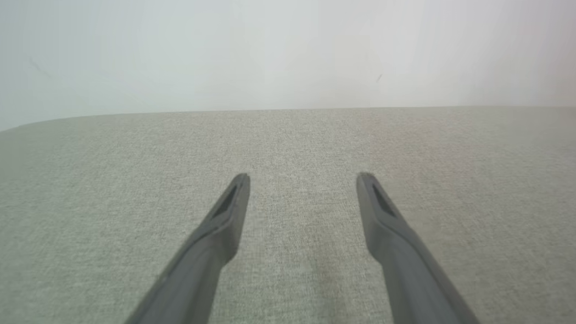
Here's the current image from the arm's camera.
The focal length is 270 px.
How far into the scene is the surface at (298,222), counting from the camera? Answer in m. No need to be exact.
0.17 metres
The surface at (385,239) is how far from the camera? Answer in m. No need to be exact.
0.08 metres
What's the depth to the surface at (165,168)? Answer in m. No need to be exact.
0.23 metres
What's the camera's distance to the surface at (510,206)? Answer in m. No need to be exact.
0.19 metres
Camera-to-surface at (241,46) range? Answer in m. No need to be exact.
0.47 metres
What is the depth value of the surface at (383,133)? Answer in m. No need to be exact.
0.28 metres
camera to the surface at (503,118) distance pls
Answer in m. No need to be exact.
0.34 metres
